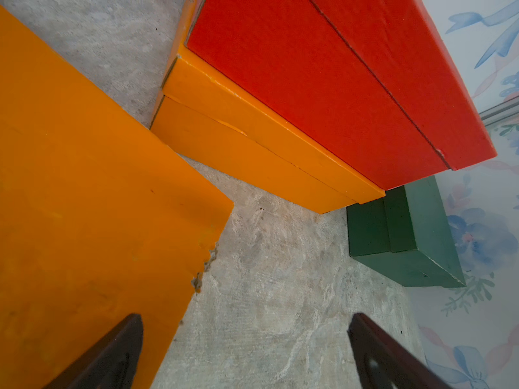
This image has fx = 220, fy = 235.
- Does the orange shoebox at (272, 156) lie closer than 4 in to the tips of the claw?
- No
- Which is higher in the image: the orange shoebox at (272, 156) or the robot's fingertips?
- The orange shoebox at (272, 156)
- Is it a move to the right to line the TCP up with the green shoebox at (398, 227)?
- Yes
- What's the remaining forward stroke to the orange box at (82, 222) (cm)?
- 2.5 cm
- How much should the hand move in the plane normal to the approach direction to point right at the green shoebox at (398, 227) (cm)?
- Right by 26.7 cm / down by 13.0 cm
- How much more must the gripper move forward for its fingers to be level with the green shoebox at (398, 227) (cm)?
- 26.0 cm
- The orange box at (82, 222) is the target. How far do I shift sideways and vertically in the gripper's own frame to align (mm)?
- Left by 78 mm / up by 32 mm
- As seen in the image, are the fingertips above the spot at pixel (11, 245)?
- No
